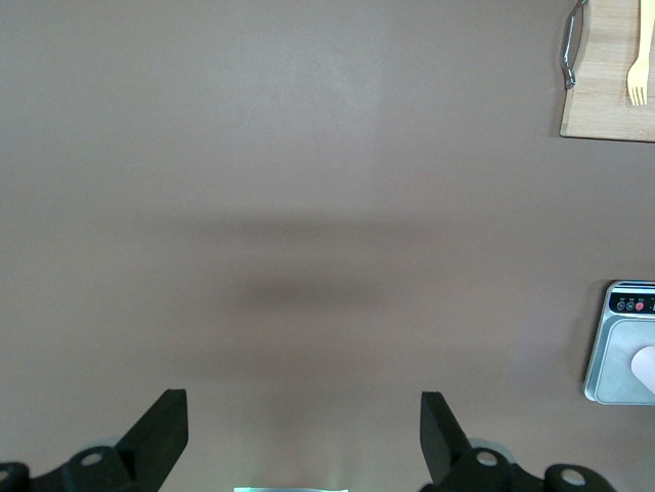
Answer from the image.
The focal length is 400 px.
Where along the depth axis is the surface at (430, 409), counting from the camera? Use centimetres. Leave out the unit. 13.5
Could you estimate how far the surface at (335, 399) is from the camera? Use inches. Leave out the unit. 24.7
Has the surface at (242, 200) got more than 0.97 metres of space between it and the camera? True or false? false
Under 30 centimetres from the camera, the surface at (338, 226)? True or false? false
